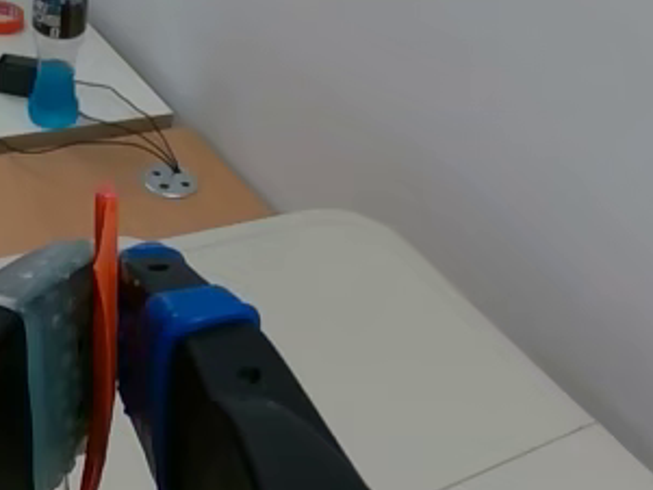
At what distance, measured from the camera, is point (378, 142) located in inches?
36.42

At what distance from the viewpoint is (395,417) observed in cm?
57.1

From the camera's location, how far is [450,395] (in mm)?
599

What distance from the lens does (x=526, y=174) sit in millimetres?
787

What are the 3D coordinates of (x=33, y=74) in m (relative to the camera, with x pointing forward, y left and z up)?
(1.129, 0.402, 0.236)

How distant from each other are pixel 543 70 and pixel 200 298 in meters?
0.69

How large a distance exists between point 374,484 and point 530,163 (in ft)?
1.20

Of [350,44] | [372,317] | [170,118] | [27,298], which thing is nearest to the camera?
[27,298]

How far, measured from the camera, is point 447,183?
86.2 cm

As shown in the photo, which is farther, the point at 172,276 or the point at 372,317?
the point at 372,317

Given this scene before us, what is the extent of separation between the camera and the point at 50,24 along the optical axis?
40.46 inches

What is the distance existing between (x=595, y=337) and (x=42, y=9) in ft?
2.41

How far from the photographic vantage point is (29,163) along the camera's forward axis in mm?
1055

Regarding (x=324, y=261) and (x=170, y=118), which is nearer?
(x=324, y=261)

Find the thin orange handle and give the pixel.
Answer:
(105,230)

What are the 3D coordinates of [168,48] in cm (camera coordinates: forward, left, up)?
(122.4, 23.1, 28.7)

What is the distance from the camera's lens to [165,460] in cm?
10.4

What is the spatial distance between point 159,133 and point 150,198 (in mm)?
163
